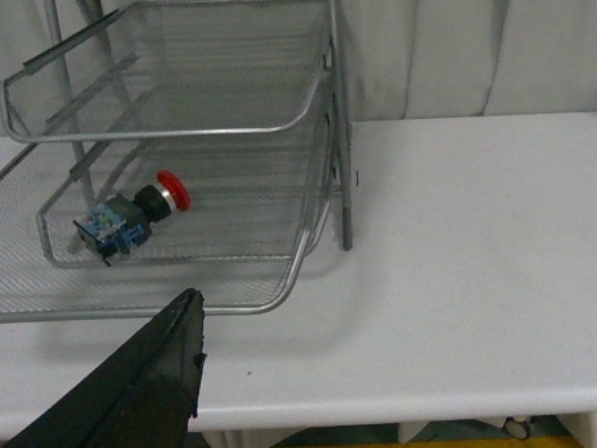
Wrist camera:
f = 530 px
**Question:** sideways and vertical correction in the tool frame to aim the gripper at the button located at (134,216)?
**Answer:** The gripper should go 17 centimetres left and 14 centimetres down.

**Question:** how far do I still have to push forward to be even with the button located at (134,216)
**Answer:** Approx. 23 centimetres.

